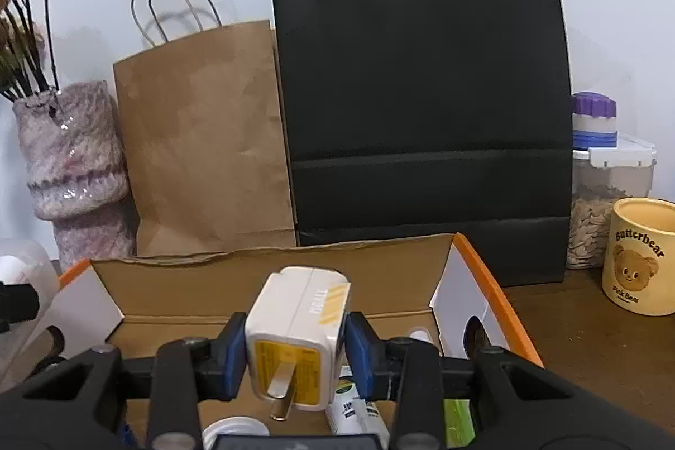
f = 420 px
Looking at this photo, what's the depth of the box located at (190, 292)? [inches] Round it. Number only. 14
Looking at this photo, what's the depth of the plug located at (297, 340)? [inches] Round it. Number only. 5
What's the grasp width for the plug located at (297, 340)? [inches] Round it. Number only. 1
